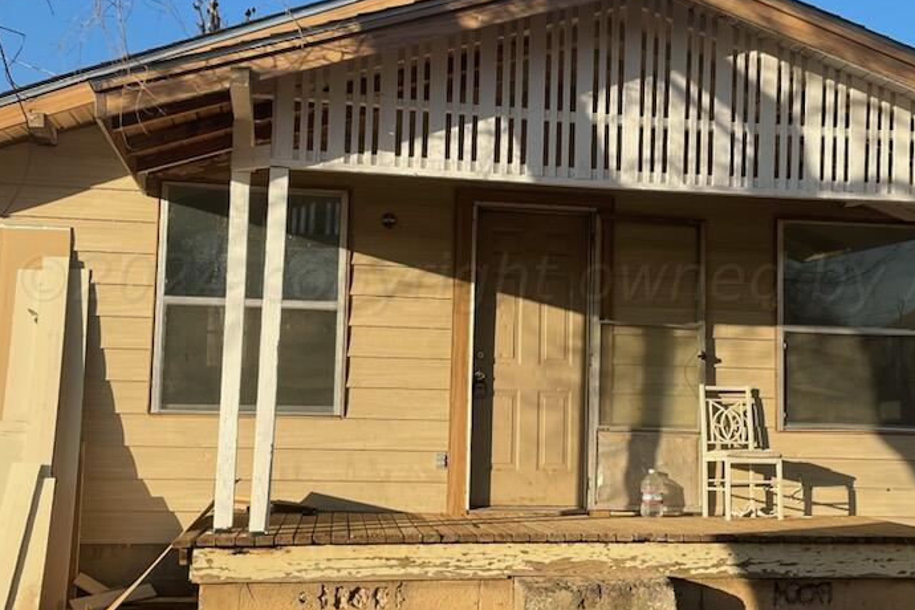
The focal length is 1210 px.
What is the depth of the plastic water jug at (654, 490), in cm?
795.3
